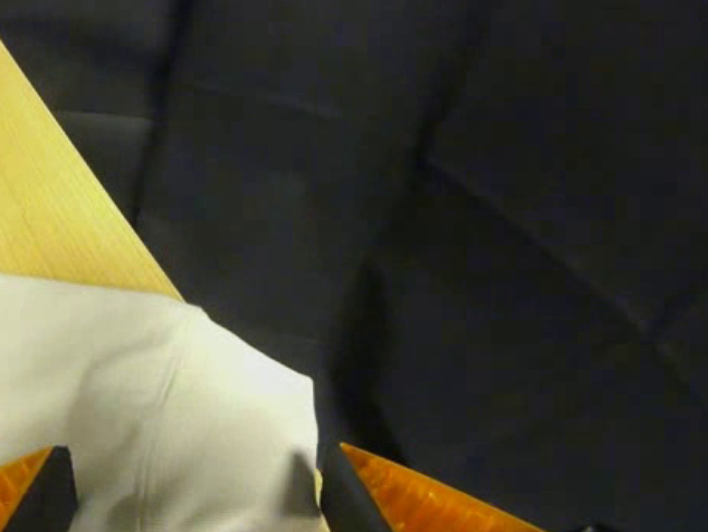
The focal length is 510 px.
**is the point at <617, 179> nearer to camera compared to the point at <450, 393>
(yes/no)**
Yes

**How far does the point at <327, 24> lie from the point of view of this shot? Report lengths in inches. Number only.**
16.8

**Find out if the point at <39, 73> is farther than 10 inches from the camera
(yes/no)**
Yes

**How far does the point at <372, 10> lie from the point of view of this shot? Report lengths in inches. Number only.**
16.3

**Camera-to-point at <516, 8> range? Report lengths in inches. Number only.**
14.7

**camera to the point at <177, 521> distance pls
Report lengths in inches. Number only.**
5.4

